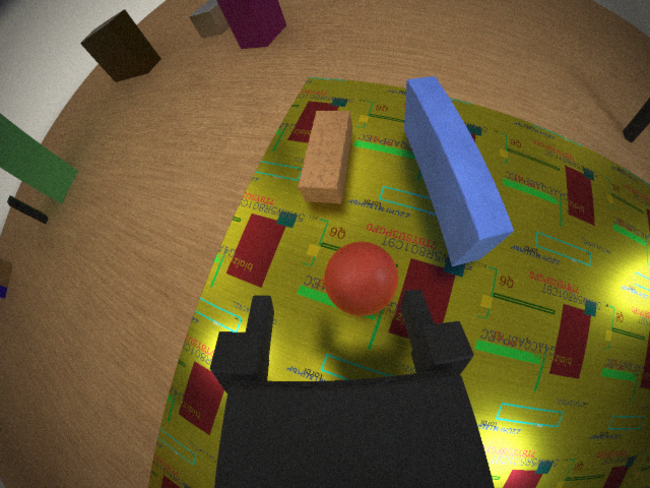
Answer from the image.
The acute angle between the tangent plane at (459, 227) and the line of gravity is 0 deg.
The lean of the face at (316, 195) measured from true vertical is 0 deg.
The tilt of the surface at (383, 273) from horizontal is 37 deg.
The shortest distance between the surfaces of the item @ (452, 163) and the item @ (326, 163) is 2.2 inches.
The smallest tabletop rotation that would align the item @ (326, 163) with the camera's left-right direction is 81 deg.
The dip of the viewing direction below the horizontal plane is 69 deg.
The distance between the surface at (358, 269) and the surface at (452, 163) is 4.0 inches.
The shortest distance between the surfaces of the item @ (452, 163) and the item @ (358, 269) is 2.1 inches.
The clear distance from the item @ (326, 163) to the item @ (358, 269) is 2.1 inches.
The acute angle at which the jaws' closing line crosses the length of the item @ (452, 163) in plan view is 83 deg.
